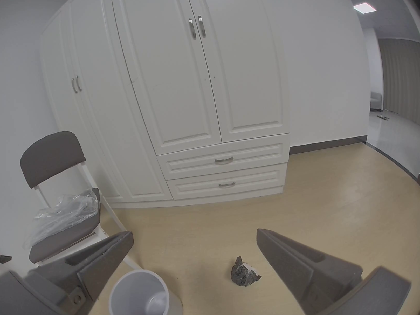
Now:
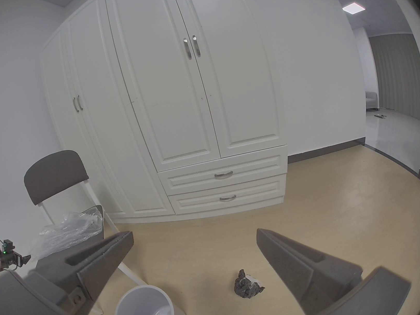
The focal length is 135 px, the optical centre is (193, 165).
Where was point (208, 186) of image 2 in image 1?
[207, 172]
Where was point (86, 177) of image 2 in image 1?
[83, 159]
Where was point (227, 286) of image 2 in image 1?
[224, 273]
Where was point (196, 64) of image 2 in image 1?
[201, 45]
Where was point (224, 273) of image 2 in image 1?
[221, 260]
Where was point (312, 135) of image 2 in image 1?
[314, 128]
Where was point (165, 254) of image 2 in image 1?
[161, 239]
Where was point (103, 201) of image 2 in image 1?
[100, 185]
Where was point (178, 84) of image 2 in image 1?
[181, 65]
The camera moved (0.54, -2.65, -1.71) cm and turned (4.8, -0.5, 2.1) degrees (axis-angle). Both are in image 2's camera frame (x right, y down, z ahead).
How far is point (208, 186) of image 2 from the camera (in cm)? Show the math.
Same point in image 1: (207, 172)
Lens distortion: small
Without the rotation = (207, 172) rotated by (-4.8, 0.5, -2.1) degrees = (209, 183)
Shift in y = 183 - 186 = -3 px, too small to triangulate
Depth by eye: about 83.5 cm
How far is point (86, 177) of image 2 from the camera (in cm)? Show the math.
Same point in image 1: (83, 159)
Lens distortion: too large to triangulate
Depth by eye: about 62.8 cm
